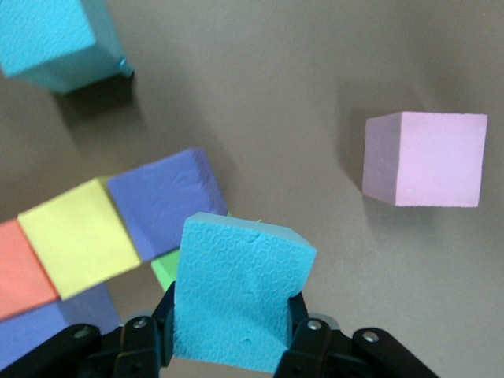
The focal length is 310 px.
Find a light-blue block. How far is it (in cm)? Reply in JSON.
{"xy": [242, 268], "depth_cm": 13.3}
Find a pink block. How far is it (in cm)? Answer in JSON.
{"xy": [422, 157], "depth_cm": 20.3}
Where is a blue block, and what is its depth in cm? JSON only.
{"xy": [154, 196], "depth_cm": 19.6}
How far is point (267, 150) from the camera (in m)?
0.256
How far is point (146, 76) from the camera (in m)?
0.243
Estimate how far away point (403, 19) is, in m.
0.247
